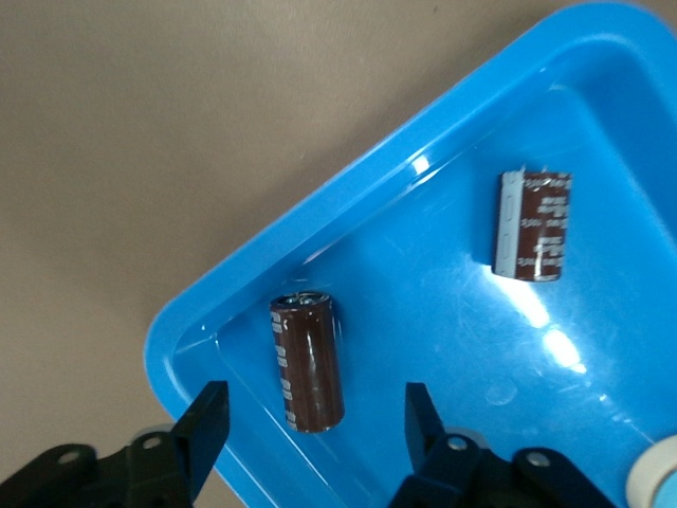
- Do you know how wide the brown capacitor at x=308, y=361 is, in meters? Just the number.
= 0.027
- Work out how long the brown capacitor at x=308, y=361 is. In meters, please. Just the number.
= 0.065
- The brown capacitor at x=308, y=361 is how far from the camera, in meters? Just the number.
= 0.183
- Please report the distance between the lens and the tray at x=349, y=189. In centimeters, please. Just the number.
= 16.7
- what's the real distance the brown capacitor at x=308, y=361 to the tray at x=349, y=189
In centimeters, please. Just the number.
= 7.8
